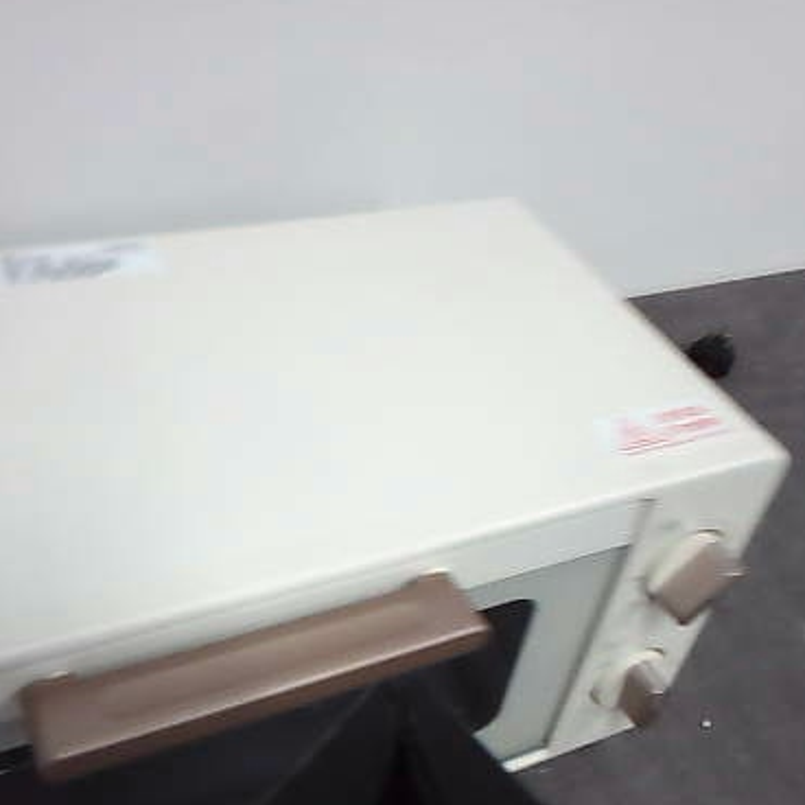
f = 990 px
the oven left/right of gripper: left
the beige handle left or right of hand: left
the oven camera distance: 13 inches
